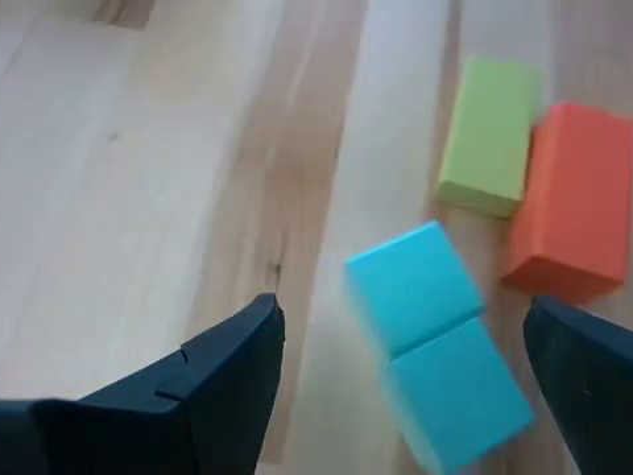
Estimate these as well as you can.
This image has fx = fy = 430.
Query: If the green block at pixel (491, 132) were pushed directly away from the centre of the photo, which way would it move in the image, right or left?
Options: right | left
Result: right
Query: Pushing the orange-red block at pixel (572, 198) from its left side in the image, would it travel toward the middle or the edge of the photo?
Options: the middle | the edge
Result: the edge
